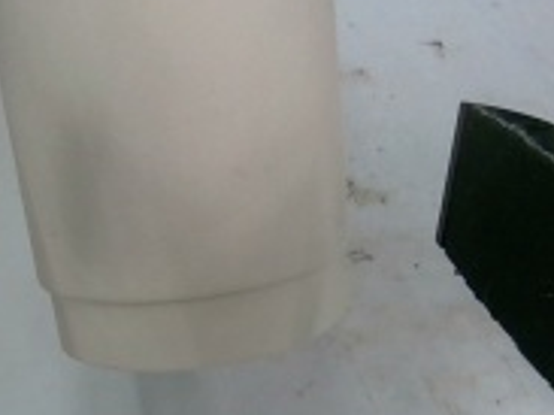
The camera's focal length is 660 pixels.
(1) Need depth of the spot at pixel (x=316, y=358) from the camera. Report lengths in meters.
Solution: 0.225 m
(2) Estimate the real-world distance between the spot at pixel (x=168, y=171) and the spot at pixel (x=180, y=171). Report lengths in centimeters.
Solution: 0.2 cm
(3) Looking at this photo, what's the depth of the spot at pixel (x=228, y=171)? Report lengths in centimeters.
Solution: 11.5 cm
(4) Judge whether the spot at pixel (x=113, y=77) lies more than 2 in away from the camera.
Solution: Yes
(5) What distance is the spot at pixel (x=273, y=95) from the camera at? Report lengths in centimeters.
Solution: 11.6 cm
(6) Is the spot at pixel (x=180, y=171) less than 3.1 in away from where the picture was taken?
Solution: No
